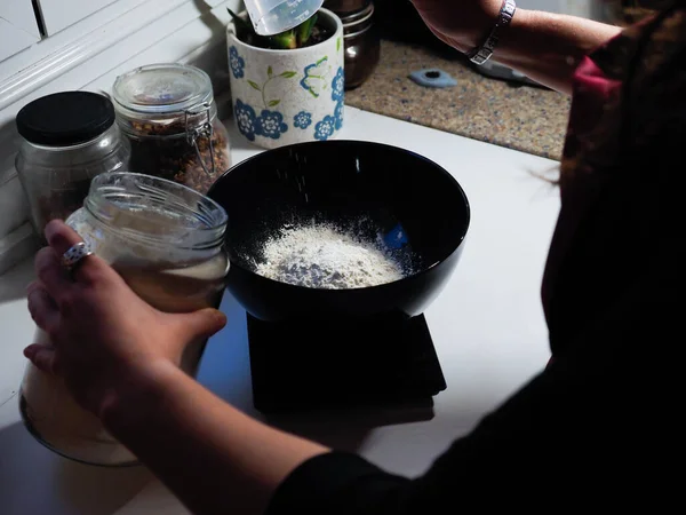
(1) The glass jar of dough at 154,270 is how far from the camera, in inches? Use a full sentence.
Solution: In this image, the depth of the glass jar of dough at 154,270 is roughly 34 inches.
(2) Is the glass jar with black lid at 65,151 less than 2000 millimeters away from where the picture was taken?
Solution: Yes
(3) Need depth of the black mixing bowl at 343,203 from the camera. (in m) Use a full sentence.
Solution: The camera is separated from the black mixing bowl at 343,203 by 1.12 meters.
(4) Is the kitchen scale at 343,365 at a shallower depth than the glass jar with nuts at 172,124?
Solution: Yes
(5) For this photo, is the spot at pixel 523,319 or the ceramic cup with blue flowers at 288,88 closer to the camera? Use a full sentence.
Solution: Comparing how far the spot at pixel 523,319 and the ceramic cup with blue flowers at 288,88 are from the camera, the nearer is the spot at pixel 523,319.
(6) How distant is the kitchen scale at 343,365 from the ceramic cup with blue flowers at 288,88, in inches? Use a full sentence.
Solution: The direct distance between the ceramic cup with blue flowers at 288,88 and the kitchen scale at 343,365 works out to 16 inches.
